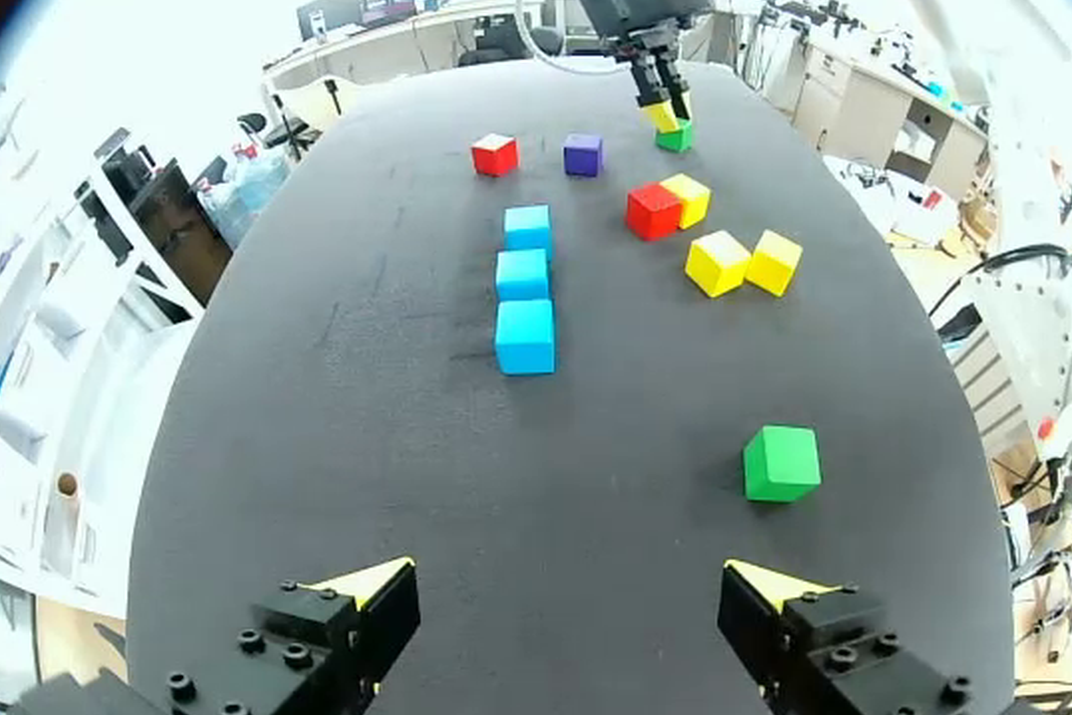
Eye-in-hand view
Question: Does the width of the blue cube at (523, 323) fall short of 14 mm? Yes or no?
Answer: No

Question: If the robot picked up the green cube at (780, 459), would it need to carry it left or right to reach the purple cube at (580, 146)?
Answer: Left

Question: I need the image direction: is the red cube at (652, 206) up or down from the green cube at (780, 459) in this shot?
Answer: Up

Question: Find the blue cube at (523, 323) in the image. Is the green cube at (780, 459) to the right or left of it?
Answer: Right

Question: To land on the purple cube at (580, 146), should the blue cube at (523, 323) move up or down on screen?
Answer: Up

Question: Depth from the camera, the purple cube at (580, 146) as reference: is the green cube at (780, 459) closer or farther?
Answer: Closer

